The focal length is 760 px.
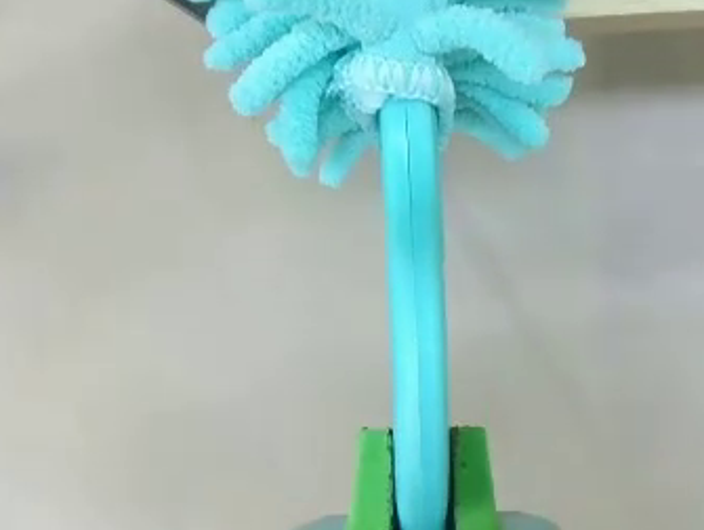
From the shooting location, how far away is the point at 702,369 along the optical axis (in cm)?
32.2

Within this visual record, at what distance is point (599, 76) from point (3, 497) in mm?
427

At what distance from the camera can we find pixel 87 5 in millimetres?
410

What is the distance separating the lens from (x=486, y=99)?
0.439 ft

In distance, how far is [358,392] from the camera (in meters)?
0.37

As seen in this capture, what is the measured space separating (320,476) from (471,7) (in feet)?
0.98

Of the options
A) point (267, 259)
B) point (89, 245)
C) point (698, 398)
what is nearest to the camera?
point (698, 398)

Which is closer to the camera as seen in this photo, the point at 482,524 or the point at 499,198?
the point at 482,524

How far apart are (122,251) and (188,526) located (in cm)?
15.6

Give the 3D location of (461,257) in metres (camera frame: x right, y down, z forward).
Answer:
(0.051, -0.003, 0.354)

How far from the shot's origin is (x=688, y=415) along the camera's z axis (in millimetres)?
325

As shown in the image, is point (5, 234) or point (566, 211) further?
point (5, 234)

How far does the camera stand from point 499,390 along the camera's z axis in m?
0.35

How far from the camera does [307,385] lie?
0.38 metres

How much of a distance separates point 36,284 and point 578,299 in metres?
0.30

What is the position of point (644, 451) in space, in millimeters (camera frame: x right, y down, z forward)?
(136, 88, 330)

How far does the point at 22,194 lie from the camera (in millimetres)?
425

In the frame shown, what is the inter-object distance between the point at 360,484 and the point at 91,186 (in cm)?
33.2

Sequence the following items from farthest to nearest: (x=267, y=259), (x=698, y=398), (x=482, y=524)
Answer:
(x=267, y=259) → (x=698, y=398) → (x=482, y=524)

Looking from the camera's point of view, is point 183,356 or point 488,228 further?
point 183,356

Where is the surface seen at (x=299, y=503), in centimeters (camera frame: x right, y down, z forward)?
(-2.8, 12.3, 37.9)

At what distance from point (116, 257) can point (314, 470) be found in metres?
0.16

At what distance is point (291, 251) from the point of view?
0.38 metres
